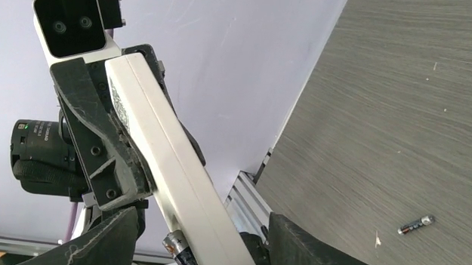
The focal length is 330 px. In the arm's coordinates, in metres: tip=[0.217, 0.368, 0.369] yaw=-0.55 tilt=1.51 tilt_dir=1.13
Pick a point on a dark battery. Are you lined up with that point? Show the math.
Dark battery: at (427, 220)
Going straight down, the gripper lands at: (201, 218)
Offset right in the image ≈ -0.068 m (measured parallel to the ground, though from here the point appears right of the landing spot)
Offset up in the image ≈ 0.103 m
Image right, in the arm's axes = (cos(yaw), sin(yaw)) = (cos(-0.55), sin(-0.55)) = (0.853, -0.523)
Image up, in the arm's axes = (-sin(yaw), cos(yaw)) = (0.523, 0.853)
Move = offset right × image right + offset up × image up = -0.068 × (0.853, -0.523) + 0.103 × (0.523, 0.853) = (-0.004, 0.123) m
Goal = tip + move = (0.217, 0.368) + (-0.004, 0.123) = (0.213, 0.491) m
Distance to move = √((-0.004)² + 0.123²) = 0.123 m
Lined up (within 0.02 m)? 0.123 ≥ 0.02, so no
